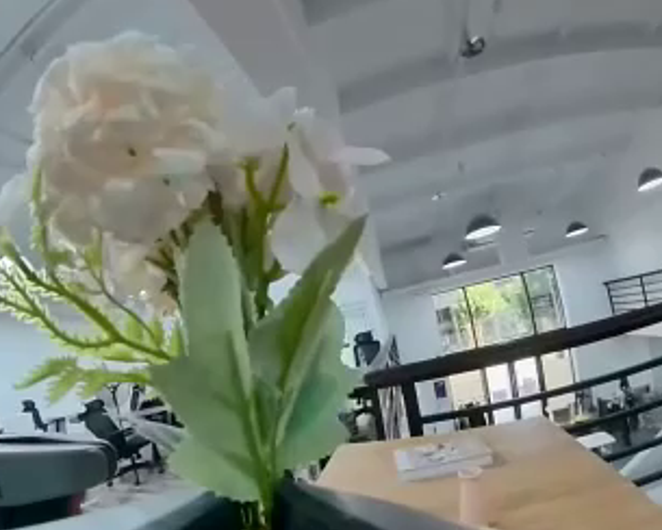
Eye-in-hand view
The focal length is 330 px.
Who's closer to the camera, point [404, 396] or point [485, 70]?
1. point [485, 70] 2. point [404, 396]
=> 2
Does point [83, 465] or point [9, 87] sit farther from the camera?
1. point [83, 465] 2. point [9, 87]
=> 2
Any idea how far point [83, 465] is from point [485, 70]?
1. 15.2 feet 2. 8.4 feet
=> 1
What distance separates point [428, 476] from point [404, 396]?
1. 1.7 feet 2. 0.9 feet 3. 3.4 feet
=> 1
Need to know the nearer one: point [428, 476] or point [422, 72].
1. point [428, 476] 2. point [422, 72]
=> 1
